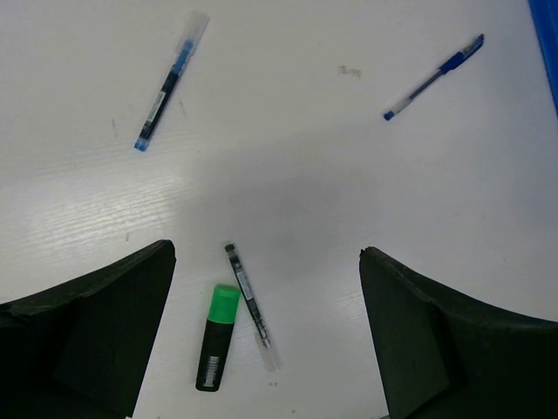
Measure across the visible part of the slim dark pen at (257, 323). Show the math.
Real size ≈ 14.3 cm
Edge pixels: (227, 245), (276, 370)
Size in pixels = sqrt((276 - 227)^2 + (370 - 245)^2) = 134 px
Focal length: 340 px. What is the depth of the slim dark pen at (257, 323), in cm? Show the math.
Depth = focal length * real size / size in pixels = 340 * 14.3 / 134 = 36.3 cm
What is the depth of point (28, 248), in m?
0.303
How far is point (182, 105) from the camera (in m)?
0.323
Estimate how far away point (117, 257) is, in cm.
32.0
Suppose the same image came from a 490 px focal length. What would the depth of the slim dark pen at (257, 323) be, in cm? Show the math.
Depth = focal length * real size / size in pixels = 490 * 14.3 / 134 = 52.3 cm
